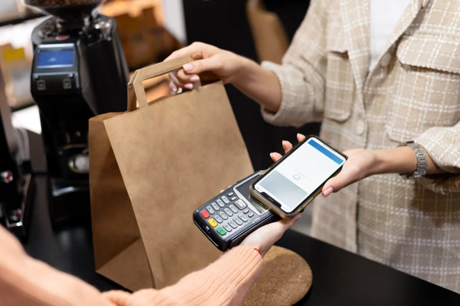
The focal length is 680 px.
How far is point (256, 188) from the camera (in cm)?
97.7
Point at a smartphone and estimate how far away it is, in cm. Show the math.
Location: (298, 177)
Endpoints: (263, 204), (336, 148)
Size in the image = √((336 − 263)² + (204 − 148)²) = 92 px
Physical size ≈ 13.3 cm
Distance = focal length × physical size / size in the image = 680 × 13.3 / 92 = 98.3 cm
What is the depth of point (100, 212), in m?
1.046
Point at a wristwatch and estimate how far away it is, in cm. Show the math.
Location: (419, 160)
Endpoints: (414, 141), (418, 177)
Size in the image = √((418 − 414)² + (177 − 141)²) = 36 px
Physical size ≈ 5.6 cm
Distance = focal length × physical size / size in the image = 680 × 5.6 / 36 = 105.8 cm
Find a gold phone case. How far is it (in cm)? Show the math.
Location: (307, 200)
Endpoints: (265, 206), (337, 148)
Size in the image = √((337 − 265)² + (206 − 148)²) = 92 px
Physical size ≈ 12.9 cm
Distance = focal length × physical size / size in the image = 680 × 12.9 / 92 = 95.3 cm
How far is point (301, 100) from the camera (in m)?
1.257
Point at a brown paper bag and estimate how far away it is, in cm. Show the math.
Location: (161, 179)
Endpoints: (128, 287), (190, 59)
Size in the image = √((190 − 128)² + (287 − 59)²) = 236 px
Physical size ≈ 35.5 cm
Distance = focal length × physical size / size in the image = 680 × 35.5 / 236 = 102.3 cm
